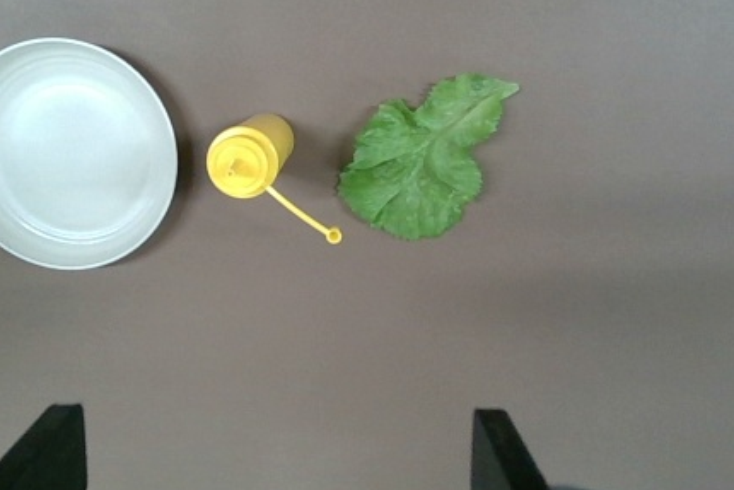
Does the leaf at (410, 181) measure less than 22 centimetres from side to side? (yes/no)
Yes.

